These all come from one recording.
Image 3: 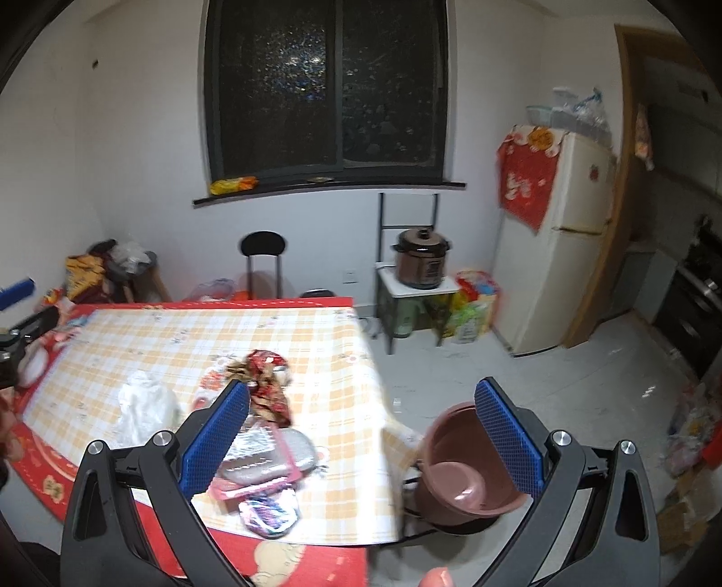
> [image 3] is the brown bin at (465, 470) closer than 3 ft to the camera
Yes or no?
Yes
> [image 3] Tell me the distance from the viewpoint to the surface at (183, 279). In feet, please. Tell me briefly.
4.9 ft, roughly.
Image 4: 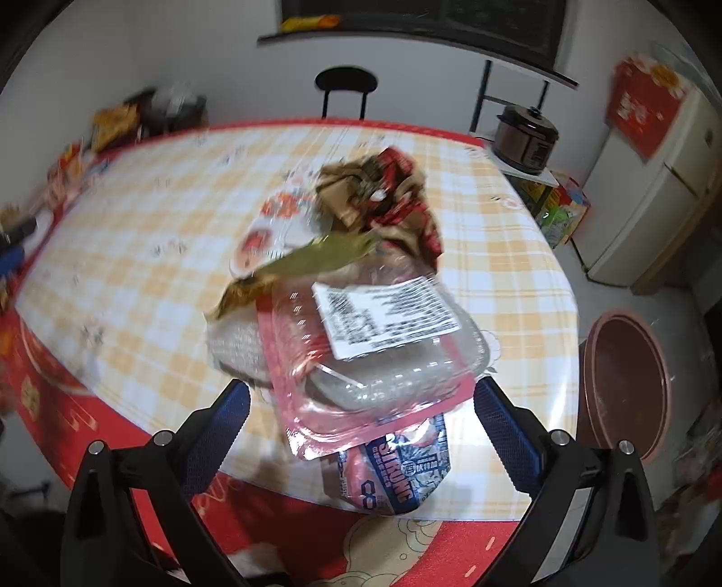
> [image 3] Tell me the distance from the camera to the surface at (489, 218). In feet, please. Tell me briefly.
The surface at (489, 218) sits about 5.5 ft away.
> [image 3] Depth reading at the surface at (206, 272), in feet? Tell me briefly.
Approximately 4.9 ft.
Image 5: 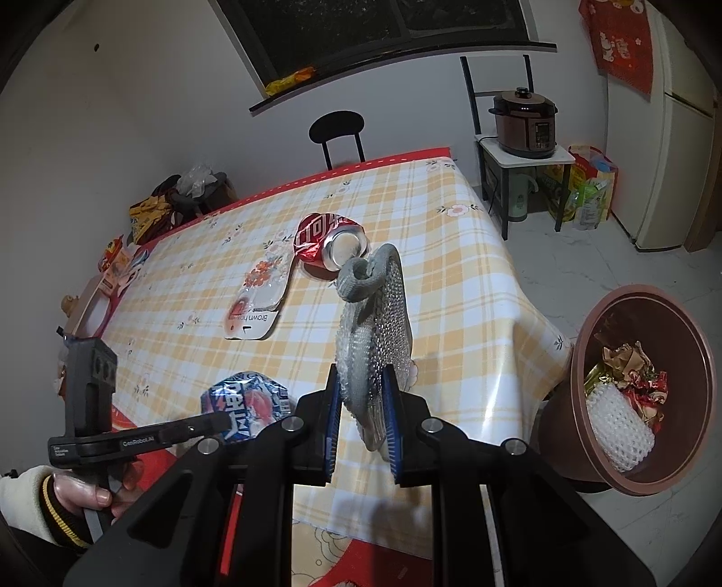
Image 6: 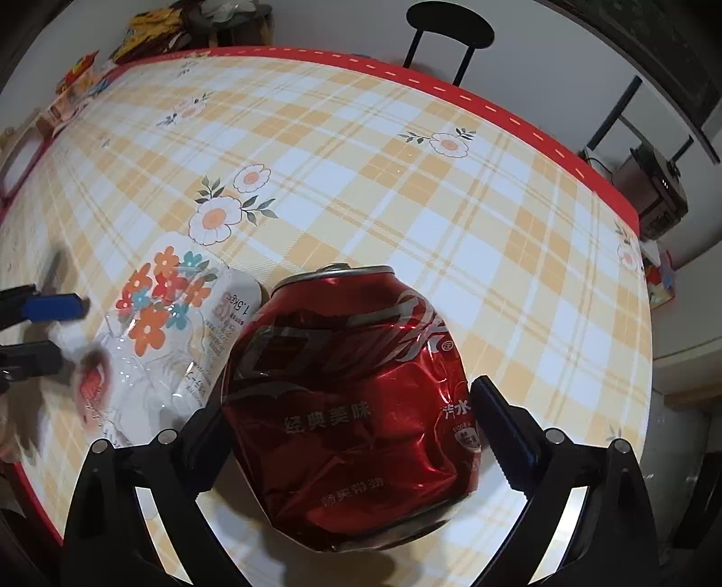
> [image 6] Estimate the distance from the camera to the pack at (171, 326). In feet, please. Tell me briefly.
The depth is 0.4 ft.
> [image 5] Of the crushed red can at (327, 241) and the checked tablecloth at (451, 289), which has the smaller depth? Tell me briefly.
It looks like the checked tablecloth is nearer.
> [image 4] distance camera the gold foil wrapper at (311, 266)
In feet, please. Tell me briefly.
About 0.5 ft.
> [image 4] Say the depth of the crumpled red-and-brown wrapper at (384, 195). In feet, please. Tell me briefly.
Depth: 0.8 ft.
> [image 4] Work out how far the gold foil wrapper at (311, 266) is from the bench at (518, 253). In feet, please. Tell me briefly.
That's roughly 0.8 ft.
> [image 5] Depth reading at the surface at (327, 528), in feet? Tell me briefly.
It's 0.6 ft away.
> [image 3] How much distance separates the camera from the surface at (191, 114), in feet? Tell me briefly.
That's 3.3 ft.
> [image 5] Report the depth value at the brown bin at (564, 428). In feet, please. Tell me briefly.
Around 0.7 ft.
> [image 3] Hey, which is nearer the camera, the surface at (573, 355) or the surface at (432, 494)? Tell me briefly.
The surface at (432, 494), I think.
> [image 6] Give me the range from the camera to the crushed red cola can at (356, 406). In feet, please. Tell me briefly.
Around 0.3 ft.
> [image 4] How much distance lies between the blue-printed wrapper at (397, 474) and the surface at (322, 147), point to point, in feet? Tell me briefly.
1.6 ft
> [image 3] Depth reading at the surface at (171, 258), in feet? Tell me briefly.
4.6 ft.
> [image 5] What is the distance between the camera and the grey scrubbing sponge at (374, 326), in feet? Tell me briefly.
The depth is 0.4 ft.
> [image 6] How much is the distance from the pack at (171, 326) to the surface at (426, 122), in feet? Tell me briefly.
0.8 ft
